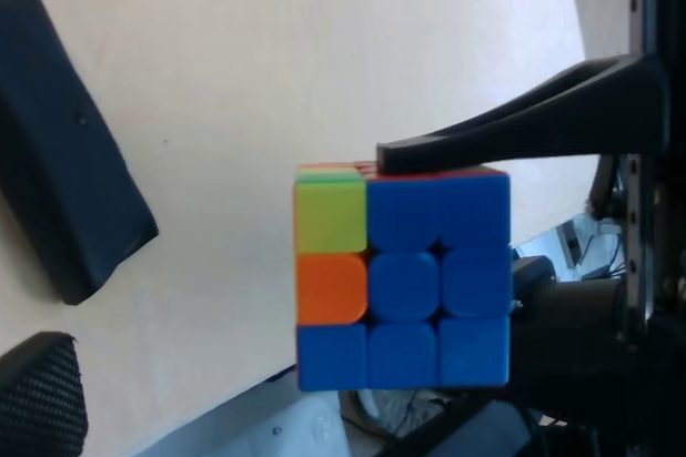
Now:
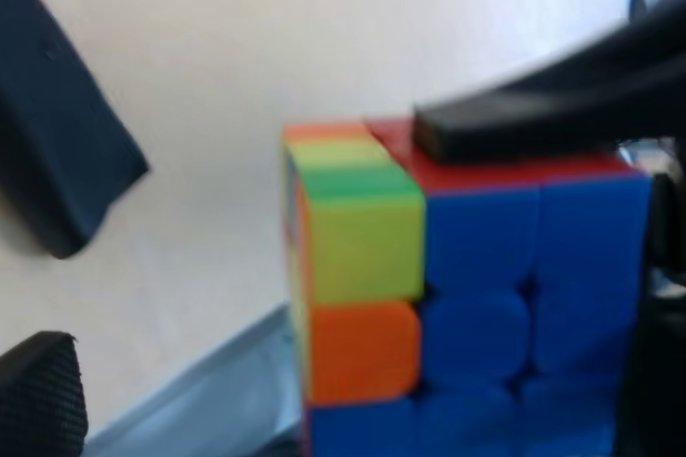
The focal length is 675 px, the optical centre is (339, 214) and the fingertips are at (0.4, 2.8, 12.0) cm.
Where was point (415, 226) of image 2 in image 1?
[359, 202]
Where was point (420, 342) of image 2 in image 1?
[367, 284]
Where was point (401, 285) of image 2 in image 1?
[352, 242]
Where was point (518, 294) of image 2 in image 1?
[431, 253]
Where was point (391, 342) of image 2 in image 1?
[349, 282]
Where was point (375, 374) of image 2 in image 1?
[337, 308]
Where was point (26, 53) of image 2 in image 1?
[63, 118]
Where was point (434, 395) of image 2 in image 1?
[380, 325]
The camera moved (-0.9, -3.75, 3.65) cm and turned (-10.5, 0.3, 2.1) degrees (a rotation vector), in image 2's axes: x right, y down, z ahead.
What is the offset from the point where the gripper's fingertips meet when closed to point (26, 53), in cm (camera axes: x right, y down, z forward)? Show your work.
In image 1: (63, 118)
Lens distortion: small
Corrected for the turn = (63, 118) rotated by (10.5, -0.3, -2.1) degrees = (41, -2)
Disparity in y = -2 - 53 = -55 px
Pixels from centre = -2 - 214 = -216 px
Depth = (focal length × move down - pixels from centre × move ahead) / disparity = (675 × (-3.75) - (-216) × 3.65) / (-55) = (-2531.25 - (-788.4)) / (-55) = -1742.85 / (-55) = 31.7 cm
Right of the camera ≈ -14.5 cm
Down from the camera ≈ -7.4 cm
From the fingertips = (right, down, depth) - fingertips = (-14.5, -7.4, 31.7) - (0.4, 2.8, 12.0) = (-14.9, -10.2, 19.7) cm
Would the fingertips close on that exact spot? no
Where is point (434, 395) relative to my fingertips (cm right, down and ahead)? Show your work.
In image 1: (380, 325)
Lens distortion: small
Corrected for the turn = (380, 325) rotated by (10.5, -0.3, -2.1) degrees = (378, 199)
Disparity in y = 199 - 395 = -196 px
Pixels from centre = 199 - 214 = -15 px
Depth = (focal length × move down - pixels from centre × move ahead) / disparity = (675 × (-3.75) - (-15) × 3.65) / (-196) = (-2531.25 - (-54.75)) / (-196) = -2476.5 / (-196) = 12.6 cm
Right of the camera = (x - centre x) × depth / focal length = (434 - 339) × 12.6 / 675 = 1.8 cm
Down from the camera = (y - centre y) × depth / focal length = (395 - 214) × 12.6 / 675 = 3.4 cm
From the fingertips = (right, down, depth) - fingertips = (1.8, 3.4, 12.6) - (0.4, 2.8, 12.0) = (1.4, 0.6, 0.6) cm
Would the fingertips close on that exact spot? yes
